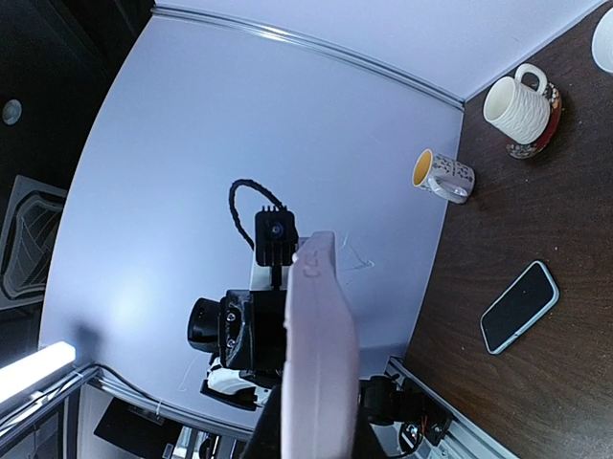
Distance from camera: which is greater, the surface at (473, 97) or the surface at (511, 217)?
Of the pair the surface at (473, 97) and the surface at (511, 217), the one farther out is the surface at (473, 97).

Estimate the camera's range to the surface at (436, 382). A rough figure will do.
The depth of the surface at (436, 382) is 0.55 meters.

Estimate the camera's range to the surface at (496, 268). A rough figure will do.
The picture puts the surface at (496, 268) at a depth of 0.50 meters.

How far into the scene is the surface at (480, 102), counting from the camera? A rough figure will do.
Relative to the camera, the surface at (480, 102) sits at a depth of 0.69 meters.

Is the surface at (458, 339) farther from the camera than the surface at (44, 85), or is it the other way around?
Ranking the surface at (458, 339) and the surface at (44, 85) by depth, the farther comes out as the surface at (44, 85).

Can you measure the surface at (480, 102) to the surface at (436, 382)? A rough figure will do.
The vector from the surface at (480, 102) to the surface at (436, 382) has a length of 0.65 meters.

